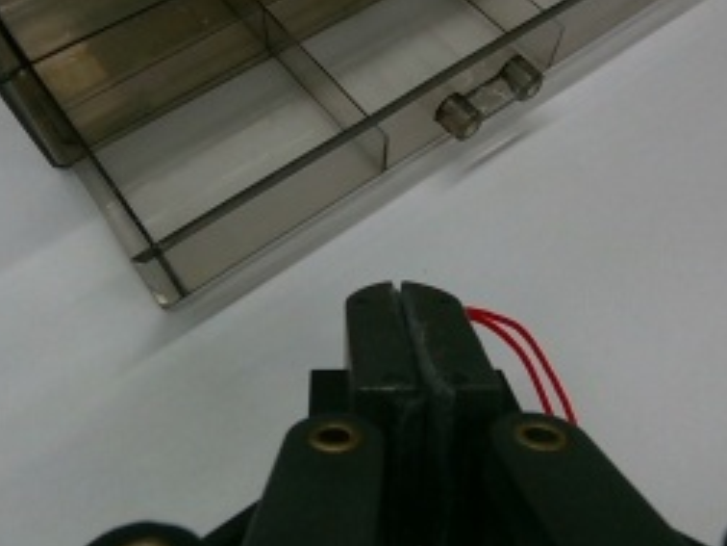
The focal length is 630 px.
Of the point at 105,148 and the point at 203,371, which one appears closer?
the point at 203,371

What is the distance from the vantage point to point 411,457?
8.0 centimetres

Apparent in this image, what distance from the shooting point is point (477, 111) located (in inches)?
7.48

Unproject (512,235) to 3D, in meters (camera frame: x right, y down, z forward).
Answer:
(0.045, -0.011, 0.192)

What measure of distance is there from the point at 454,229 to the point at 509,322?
0.034 metres

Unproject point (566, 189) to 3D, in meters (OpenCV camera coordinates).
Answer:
(0.064, -0.026, 0.201)

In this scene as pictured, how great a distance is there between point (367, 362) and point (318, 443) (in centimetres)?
1.7

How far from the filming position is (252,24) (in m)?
0.212

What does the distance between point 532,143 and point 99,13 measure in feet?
0.451

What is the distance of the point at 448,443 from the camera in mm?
78

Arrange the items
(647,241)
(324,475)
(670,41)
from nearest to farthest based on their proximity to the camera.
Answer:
1. (324,475)
2. (647,241)
3. (670,41)

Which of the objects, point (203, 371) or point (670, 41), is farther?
point (670, 41)

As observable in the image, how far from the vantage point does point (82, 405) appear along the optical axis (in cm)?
16.7

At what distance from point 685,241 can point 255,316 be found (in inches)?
5.15

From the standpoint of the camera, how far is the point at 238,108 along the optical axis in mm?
217

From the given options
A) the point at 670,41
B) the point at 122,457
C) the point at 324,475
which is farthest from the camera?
the point at 670,41

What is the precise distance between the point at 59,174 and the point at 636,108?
7.69 inches

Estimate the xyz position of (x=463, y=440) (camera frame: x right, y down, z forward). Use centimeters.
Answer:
(1.2, 2.1, 7.8)

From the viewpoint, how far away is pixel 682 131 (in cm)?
21.2

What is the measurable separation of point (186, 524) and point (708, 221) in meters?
0.175

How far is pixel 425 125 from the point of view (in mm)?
196

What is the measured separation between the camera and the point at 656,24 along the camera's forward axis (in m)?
0.236

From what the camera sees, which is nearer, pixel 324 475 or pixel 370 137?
pixel 324 475
